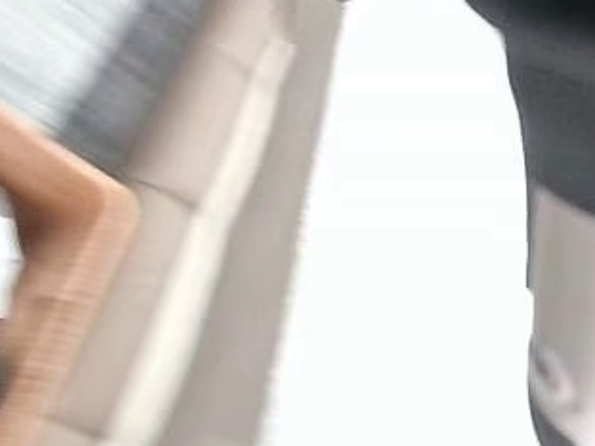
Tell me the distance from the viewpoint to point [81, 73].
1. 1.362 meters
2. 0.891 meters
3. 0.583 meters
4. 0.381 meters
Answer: 2
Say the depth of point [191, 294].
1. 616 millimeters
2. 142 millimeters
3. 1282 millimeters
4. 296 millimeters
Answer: 1
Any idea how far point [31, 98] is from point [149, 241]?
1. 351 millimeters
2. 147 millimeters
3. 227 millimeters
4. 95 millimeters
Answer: 1
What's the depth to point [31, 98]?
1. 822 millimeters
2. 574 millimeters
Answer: 1
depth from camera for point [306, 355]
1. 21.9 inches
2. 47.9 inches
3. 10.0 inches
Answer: 1
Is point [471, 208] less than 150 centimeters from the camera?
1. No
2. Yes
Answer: 2
